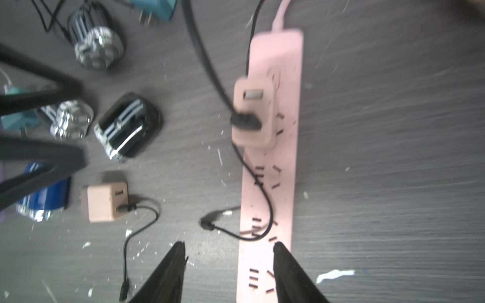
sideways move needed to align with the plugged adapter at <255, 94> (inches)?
From here, 0.5 inches right.
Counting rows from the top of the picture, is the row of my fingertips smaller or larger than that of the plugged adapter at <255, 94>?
The row number is larger for the fingertips.
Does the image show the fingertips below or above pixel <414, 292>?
The fingertips appear above pixel <414, 292> in the image.
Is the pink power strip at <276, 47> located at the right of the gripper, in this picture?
yes
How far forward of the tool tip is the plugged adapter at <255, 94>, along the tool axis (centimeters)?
4.9 centimeters more.
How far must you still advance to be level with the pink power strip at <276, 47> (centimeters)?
10.5 centimeters more.
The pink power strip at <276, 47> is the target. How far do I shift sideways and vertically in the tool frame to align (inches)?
Move the gripper 1.4 inches right and 3.9 inches up.
